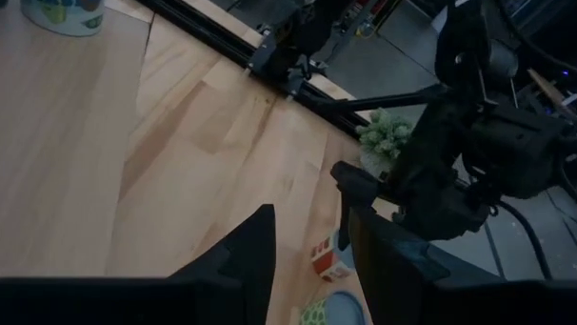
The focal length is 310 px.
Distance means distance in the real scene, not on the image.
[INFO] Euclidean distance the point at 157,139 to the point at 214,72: 0.23 meters.
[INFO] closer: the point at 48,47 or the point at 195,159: The point at 48,47.
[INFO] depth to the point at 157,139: 0.45 meters.
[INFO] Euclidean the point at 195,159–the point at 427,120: 0.32 meters.
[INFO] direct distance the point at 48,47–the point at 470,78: 0.40 meters.
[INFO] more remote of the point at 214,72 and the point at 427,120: The point at 214,72.
